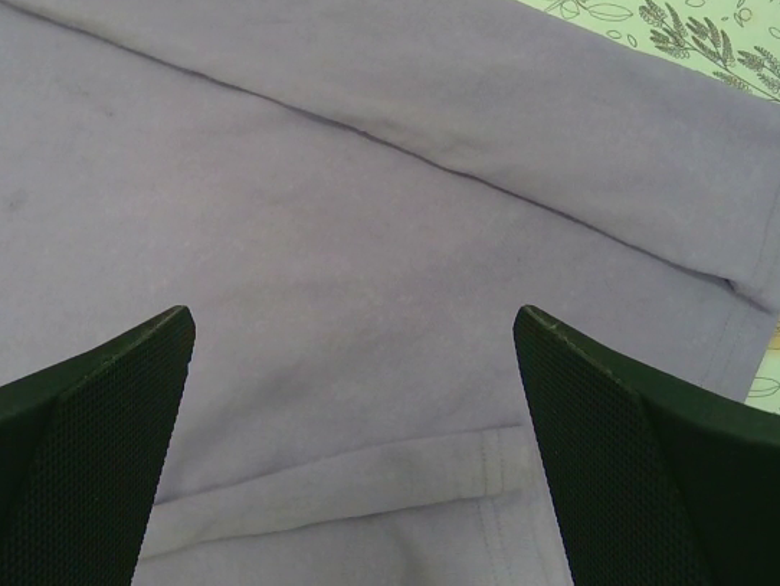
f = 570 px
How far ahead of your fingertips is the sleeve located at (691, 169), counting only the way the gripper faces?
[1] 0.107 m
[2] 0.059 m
[1]
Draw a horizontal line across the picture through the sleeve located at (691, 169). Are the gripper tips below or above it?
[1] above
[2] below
[2]
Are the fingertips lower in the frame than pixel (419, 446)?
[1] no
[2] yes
[1]
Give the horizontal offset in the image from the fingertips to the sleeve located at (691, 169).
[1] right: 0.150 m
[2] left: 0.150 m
[1]
